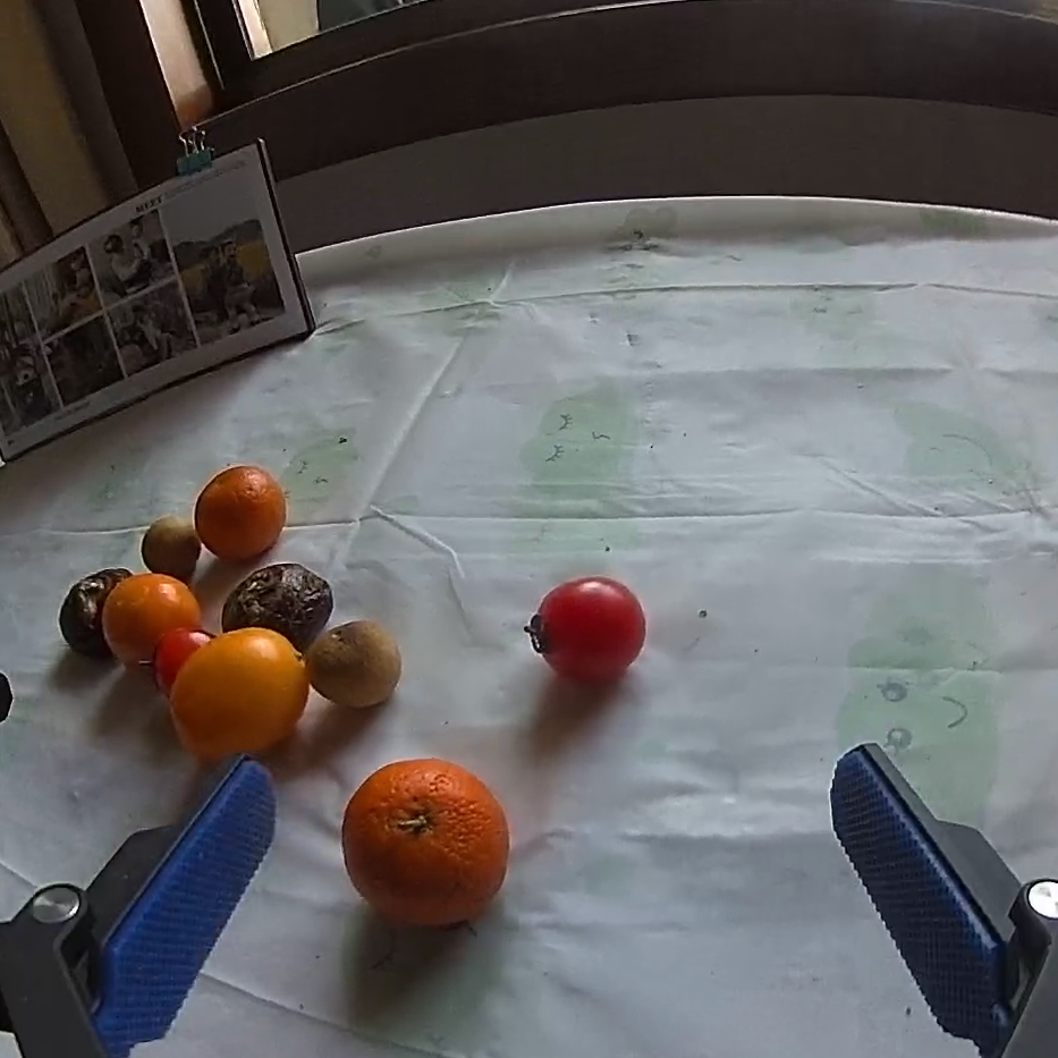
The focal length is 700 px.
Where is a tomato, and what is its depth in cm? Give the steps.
Position in the image: (590, 628)
Endpoints: (551, 669), (629, 590)
Size in pixels = sqrt((629 - 551)^2 + (669 - 590)^2) = 111 px
Real size: about 2.9 cm
Distance = focal length * real size / size in pixels = 700 * 2.9 / 111 = 18.3 cm
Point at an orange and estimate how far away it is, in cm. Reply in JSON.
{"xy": [425, 841], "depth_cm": 13.4}
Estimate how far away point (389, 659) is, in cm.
19.4
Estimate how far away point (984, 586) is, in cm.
18.3
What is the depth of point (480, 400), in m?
0.312
